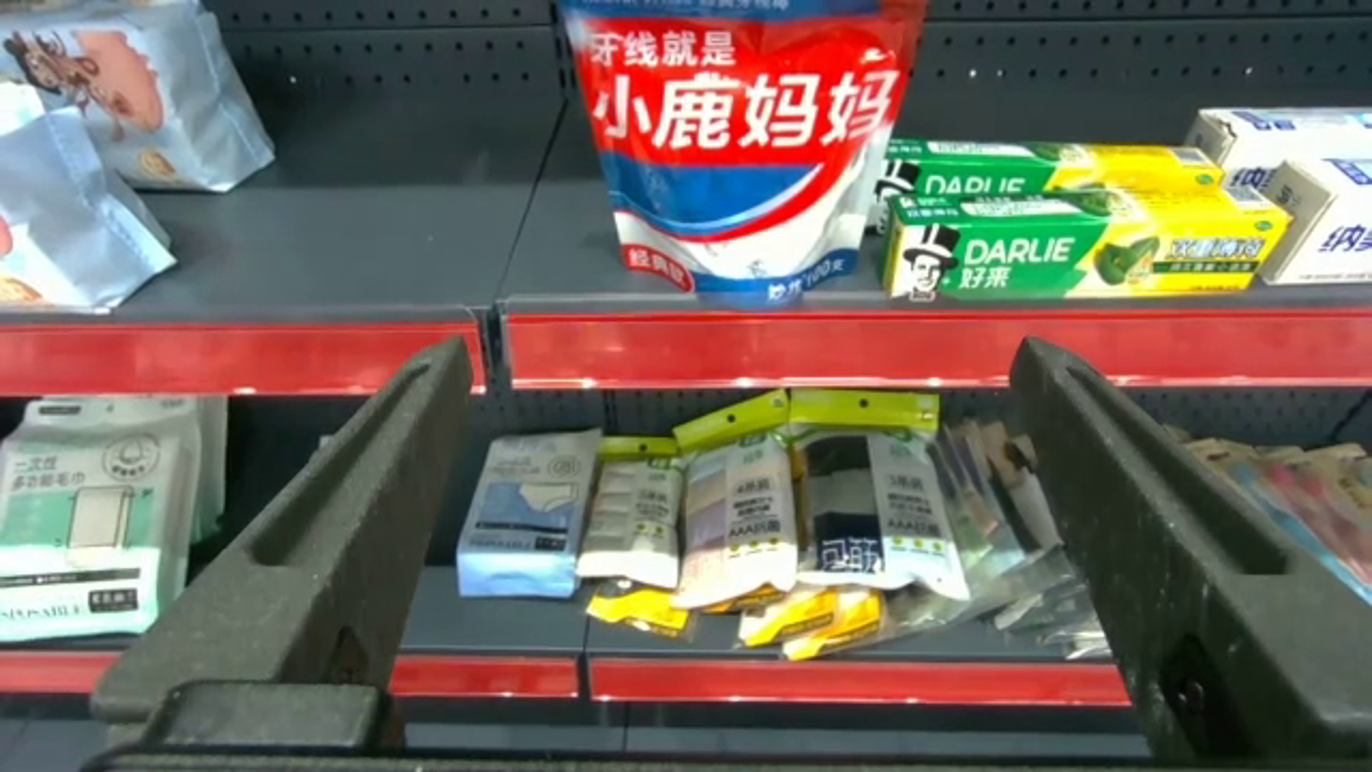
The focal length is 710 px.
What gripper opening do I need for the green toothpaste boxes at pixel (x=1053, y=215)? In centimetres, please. 5.3 centimetres
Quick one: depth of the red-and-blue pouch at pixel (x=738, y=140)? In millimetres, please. 302 millimetres
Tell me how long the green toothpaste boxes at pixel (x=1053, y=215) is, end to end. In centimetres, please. 19.9 centimetres
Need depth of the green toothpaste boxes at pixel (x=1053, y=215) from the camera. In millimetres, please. 338 millimetres
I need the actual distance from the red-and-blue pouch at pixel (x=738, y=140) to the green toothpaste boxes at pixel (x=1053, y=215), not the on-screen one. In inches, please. 6.4 inches
